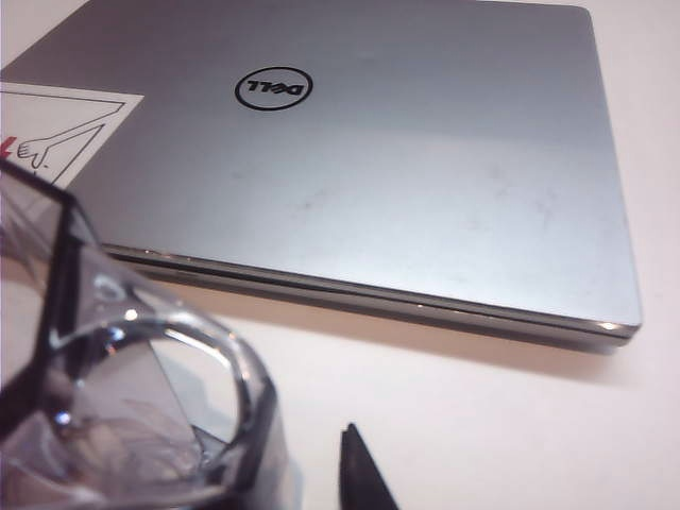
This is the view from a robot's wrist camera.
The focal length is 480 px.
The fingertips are 6.0 centimetres off the work surface.
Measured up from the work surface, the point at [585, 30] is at 2.1 centimetres.
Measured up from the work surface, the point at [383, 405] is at 0.0 centimetres.
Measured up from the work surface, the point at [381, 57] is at 2.1 centimetres.
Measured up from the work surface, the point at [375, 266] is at 2.0 centimetres.
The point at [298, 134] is 2.2 centimetres above the work surface.
